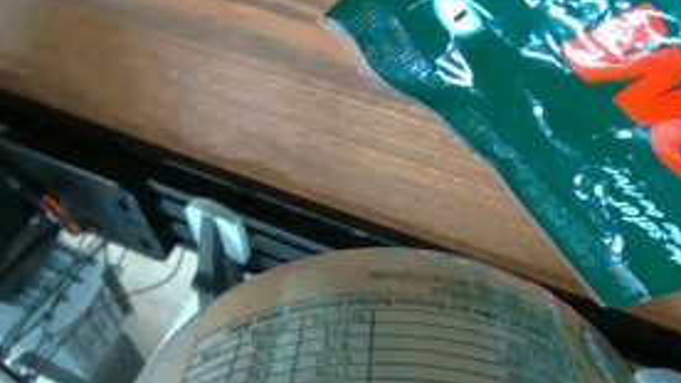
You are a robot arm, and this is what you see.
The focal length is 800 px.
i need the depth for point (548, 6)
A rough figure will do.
192mm
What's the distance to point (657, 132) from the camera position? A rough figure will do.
202mm
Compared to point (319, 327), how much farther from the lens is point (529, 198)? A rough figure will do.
176mm
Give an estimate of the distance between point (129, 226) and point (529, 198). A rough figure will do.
210mm
